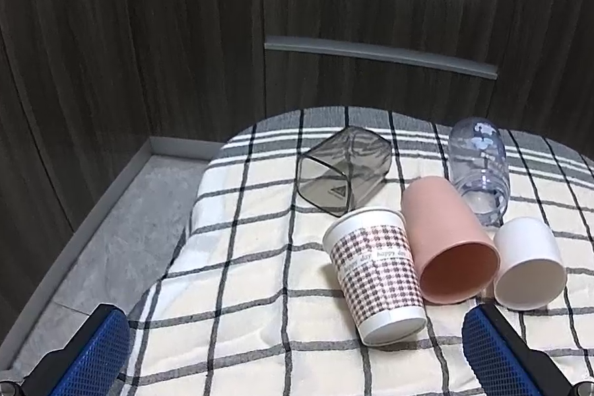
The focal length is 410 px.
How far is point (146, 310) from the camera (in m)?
0.320
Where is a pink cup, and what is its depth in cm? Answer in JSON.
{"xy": [441, 225], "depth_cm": 31.8}
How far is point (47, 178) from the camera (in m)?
0.773
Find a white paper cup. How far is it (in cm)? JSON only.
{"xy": [367, 249], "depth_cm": 30.1}
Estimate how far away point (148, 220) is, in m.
1.067
